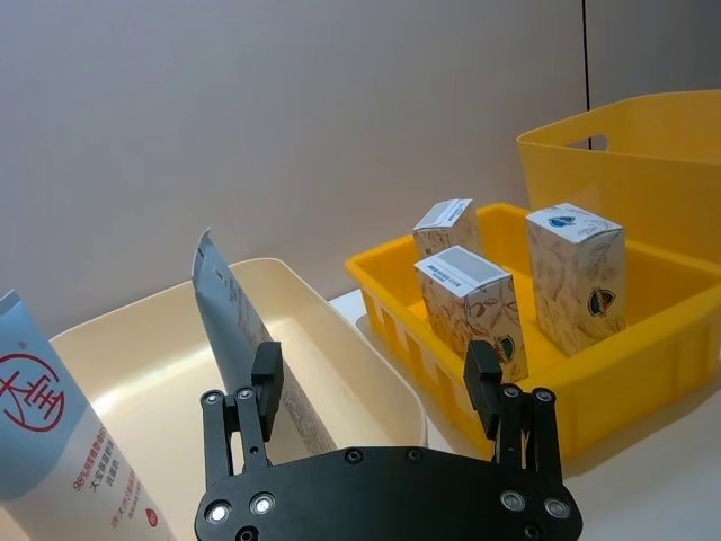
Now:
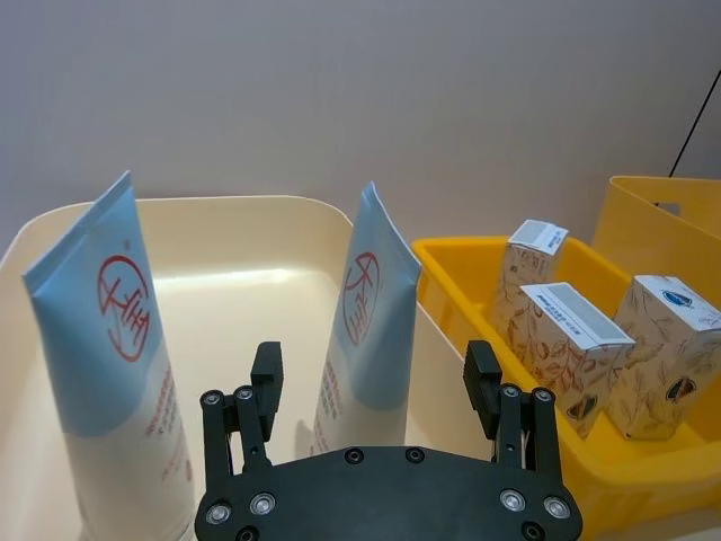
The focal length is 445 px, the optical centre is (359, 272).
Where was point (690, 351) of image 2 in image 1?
[582, 263]
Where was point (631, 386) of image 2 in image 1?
[563, 315]
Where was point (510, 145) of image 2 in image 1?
[415, 146]
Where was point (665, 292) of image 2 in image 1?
[551, 220]
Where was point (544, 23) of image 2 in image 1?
[392, 36]
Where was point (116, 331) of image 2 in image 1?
[17, 411]
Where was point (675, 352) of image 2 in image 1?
[572, 269]
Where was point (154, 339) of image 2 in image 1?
[76, 411]
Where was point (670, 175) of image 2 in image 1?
[587, 111]
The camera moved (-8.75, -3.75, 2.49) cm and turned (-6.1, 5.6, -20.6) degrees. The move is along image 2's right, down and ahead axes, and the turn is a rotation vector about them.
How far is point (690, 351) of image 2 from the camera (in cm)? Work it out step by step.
Match in image 1: (582, 263)
Lens distortion: small
Corrected for the turn = (582, 263) rotated by (6.1, -5.6, 20.6) degrees = (528, 286)
Parallax in x = 528 - 690 = -162 px
Pixels from centre = 528 - 359 = 169 px
Depth = (focal length * move right - pixels from centre * move ahead) / parallax = (445 * (-8.75) - 169 * 2.49) / (-162) = (-3893.75 - 420.81) / (-162) = -4314.56 / (-162) = 26.6 cm
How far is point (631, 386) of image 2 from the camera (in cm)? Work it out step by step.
Match in image 1: (563, 315)
Lens distortion: small
Corrected for the turn = (563, 315) rotated by (6.1, -5.6, 20.6) degrees = (493, 326)
Parallax in x = 493 - 631 = -138 px
Pixels from centre = 493 - 359 = 134 px
Depth = (focal length * move right - pixels from centre * move ahead) / parallax = (445 * (-8.75) - 134 * 2.49) / (-138) = (-3893.75 - 333.66) / (-138) = -4227.41 / (-138) = 30.6 cm
